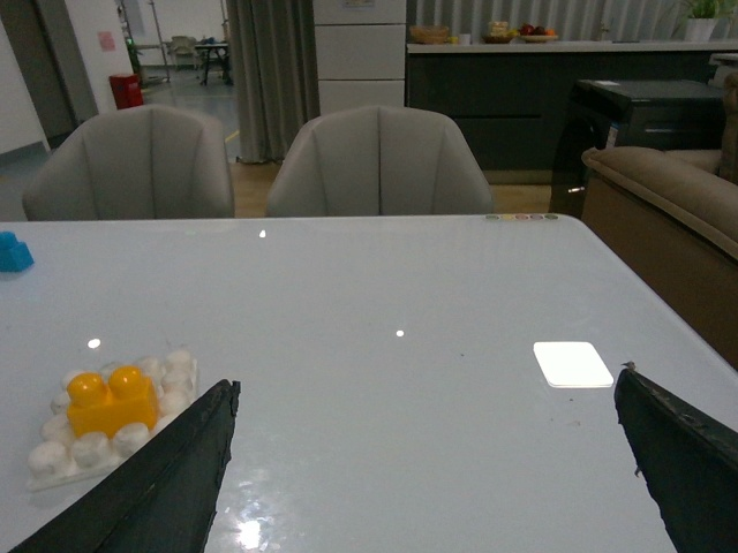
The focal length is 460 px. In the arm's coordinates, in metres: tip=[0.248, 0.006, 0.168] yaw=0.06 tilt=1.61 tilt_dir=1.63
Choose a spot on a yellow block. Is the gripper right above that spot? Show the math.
Yellow block: pixel (100, 408)
Spot straight below the gripper: below the picture
Gap right in the picture ~ -0.235 m
Gap up in the picture ~ 0.202 m
Picture right, in the arm's axes = (cos(yaw), sin(yaw)) = (cos(0.06), sin(0.06)) = (0.998, 0.060)
Picture up, in the arm's axes = (-sin(yaw), cos(yaw)) = (-0.060, 0.998)
Move = gap right * picture right + gap up * picture up = -0.235 * (0.998, 0.060) + 0.202 * (-0.060, 0.998) = (-0.247, 0.187) m
Target = tip + move = (0.248, 0.006) + (-0.247, 0.187) = (0.001, 0.193) m
Length of the move = sqrt((-0.247)**2 + 0.187**2) = 0.310 m
Lined up (within 0.02 m)? 0.310 >= 0.02, so no
